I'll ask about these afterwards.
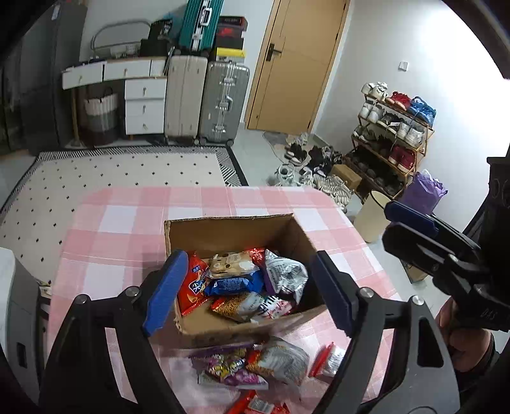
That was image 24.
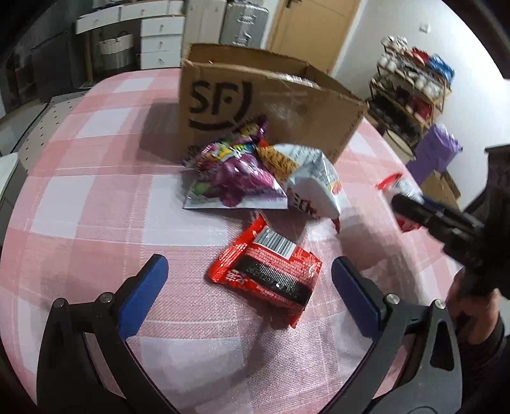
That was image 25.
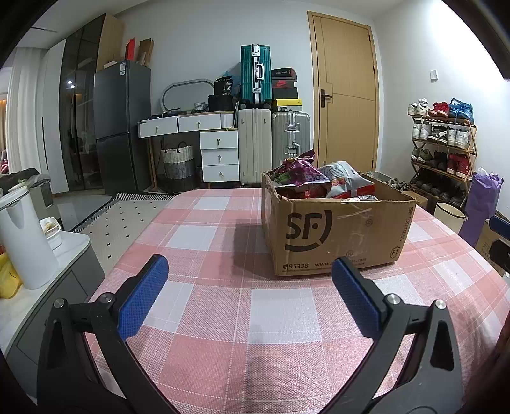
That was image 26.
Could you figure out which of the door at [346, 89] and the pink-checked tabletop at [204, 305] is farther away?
door
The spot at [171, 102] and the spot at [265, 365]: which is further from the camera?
spot at [171, 102]
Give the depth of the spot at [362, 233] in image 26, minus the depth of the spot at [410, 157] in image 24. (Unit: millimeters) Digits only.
-1162
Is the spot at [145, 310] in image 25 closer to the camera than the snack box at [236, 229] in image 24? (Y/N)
Y
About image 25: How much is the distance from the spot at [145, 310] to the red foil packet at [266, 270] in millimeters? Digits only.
102
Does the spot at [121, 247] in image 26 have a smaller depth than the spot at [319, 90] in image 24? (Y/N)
Y
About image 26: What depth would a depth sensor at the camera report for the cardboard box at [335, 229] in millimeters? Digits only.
248
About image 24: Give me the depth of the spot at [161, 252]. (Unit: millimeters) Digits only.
369
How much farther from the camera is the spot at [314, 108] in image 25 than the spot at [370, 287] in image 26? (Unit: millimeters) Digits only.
124
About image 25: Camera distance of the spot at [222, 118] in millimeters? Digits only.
191
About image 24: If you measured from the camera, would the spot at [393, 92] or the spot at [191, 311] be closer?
spot at [191, 311]
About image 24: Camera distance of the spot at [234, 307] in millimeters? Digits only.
287
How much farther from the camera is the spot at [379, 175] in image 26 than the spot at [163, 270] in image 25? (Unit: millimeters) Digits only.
2609
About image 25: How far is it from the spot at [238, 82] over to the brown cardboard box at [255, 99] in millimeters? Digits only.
27
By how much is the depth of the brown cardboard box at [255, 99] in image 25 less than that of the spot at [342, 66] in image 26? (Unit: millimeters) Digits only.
2033
